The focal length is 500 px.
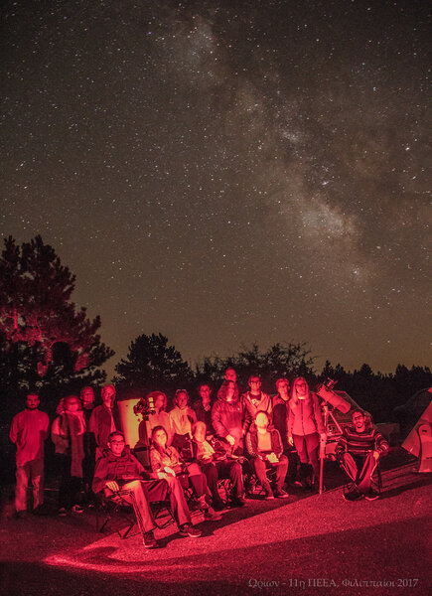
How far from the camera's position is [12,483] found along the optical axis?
11.4 m

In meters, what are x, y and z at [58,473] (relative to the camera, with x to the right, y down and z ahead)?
(-4.06, 4.51, 12.81)

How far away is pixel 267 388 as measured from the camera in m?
22.9

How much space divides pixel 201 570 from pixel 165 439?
2421 millimetres

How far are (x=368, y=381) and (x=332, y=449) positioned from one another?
20.0m

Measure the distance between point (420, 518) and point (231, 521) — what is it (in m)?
2.18

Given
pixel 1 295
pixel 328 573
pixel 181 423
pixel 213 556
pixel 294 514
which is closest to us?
pixel 328 573

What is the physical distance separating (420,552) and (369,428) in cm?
312

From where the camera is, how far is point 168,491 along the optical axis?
6.00m

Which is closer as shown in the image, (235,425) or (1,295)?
(235,425)

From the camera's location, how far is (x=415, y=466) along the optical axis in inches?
356

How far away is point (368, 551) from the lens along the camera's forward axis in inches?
176

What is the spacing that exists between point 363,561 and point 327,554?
35 centimetres

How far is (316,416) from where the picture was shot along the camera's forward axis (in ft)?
26.2

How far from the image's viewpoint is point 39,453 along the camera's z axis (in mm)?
7293

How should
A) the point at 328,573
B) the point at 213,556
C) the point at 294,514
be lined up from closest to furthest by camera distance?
the point at 328,573 < the point at 213,556 < the point at 294,514

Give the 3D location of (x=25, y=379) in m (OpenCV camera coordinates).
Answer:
(-8.48, 3.64, 22.16)

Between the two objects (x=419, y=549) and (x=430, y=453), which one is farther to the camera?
(x=430, y=453)

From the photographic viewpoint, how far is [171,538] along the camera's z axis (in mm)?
5637

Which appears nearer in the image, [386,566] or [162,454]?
[386,566]

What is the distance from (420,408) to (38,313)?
15.7 m

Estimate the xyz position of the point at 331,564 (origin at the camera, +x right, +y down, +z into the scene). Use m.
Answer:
(0.97, 2.24, 4.20)

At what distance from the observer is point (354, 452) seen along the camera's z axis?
286 inches
